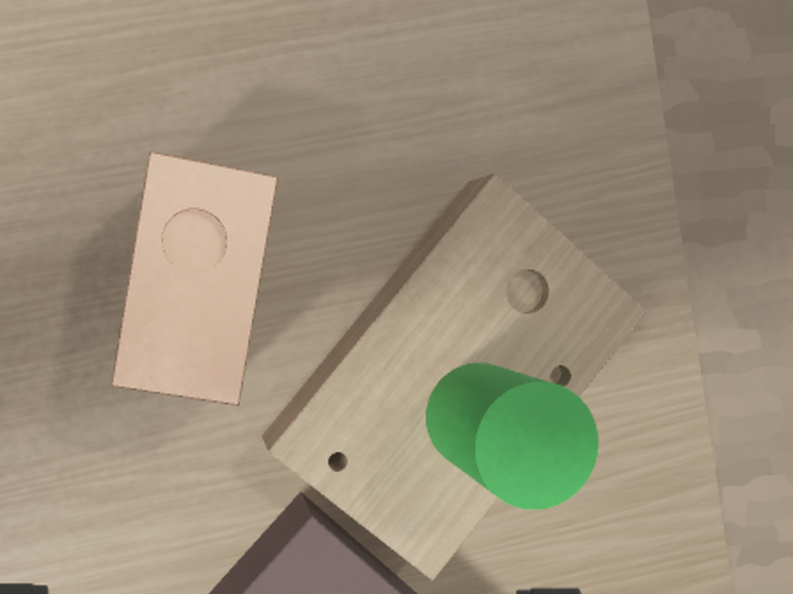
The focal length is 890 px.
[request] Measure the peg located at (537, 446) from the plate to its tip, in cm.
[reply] 5 centimeters
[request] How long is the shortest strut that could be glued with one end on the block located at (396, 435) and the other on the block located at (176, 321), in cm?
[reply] 2 centimeters
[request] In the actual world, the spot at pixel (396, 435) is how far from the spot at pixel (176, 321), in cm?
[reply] 9 centimeters
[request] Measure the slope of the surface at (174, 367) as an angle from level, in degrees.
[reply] 0°
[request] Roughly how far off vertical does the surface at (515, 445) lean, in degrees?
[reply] 90°
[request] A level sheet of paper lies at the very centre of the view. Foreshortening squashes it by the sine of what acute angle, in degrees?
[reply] 77°
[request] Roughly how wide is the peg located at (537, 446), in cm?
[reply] 4 centimeters
